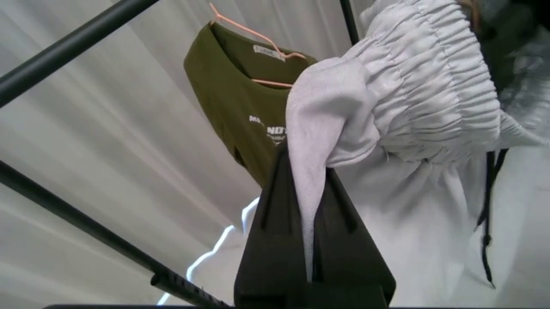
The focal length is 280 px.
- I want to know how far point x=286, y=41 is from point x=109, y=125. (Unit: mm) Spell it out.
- eight hundred fifty-six millimetres
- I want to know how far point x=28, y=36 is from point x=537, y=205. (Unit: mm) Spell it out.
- one thousand seven hundred nine millimetres
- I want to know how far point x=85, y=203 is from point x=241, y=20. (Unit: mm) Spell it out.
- nine hundred forty-six millimetres
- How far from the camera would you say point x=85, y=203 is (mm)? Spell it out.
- one thousand forty-four millimetres
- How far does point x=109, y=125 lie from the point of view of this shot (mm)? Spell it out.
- nine hundred eighty-four millimetres
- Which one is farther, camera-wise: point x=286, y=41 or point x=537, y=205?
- point x=286, y=41
